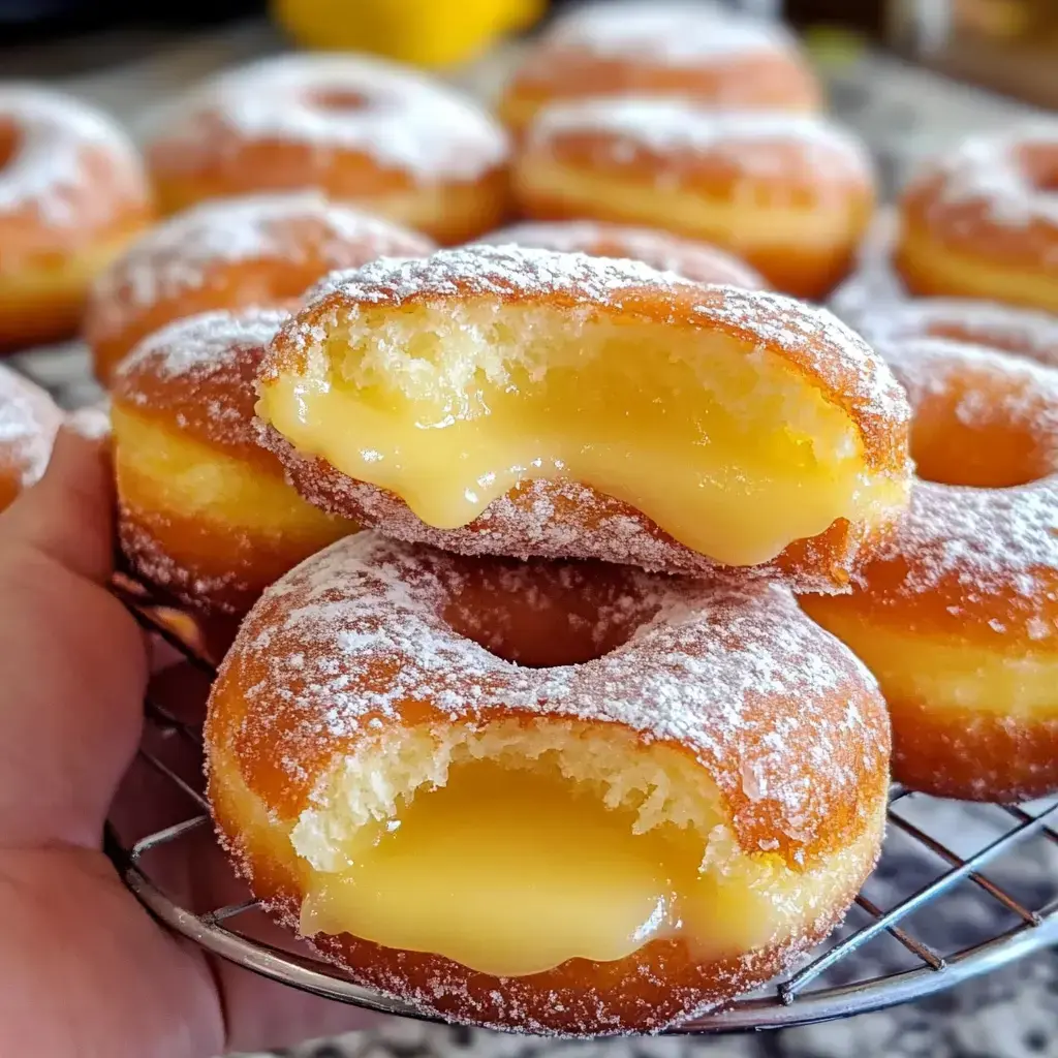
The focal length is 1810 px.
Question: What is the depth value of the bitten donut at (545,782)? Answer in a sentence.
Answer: The camera is 24 cm from the bitten donut at (545,782).

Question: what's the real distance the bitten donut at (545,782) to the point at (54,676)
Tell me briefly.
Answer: Somewhere around 8 cm.

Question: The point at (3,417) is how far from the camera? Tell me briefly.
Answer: Close to 31 cm.

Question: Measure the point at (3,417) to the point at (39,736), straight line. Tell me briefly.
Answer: Somewhere around 7 cm.

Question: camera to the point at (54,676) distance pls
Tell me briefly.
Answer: 27 cm from the camera.

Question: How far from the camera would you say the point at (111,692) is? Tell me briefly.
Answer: 28 cm from the camera.

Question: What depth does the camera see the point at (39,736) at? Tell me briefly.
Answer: Close to 26 cm.

